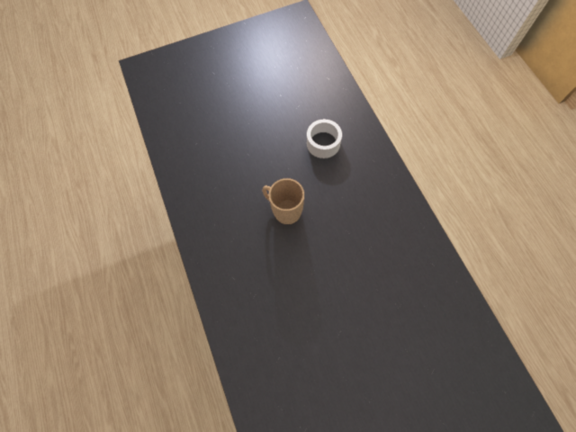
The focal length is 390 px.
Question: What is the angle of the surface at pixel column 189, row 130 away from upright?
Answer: 90 degrees.

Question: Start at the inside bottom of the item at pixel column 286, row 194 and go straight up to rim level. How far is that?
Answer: 10.9 cm.

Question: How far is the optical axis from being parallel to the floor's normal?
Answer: 21 degrees.

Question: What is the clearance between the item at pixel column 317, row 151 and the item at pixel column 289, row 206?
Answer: 14.3 cm.

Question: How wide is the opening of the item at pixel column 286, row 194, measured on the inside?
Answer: 7.7 cm.

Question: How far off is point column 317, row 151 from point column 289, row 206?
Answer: 17.2 cm.

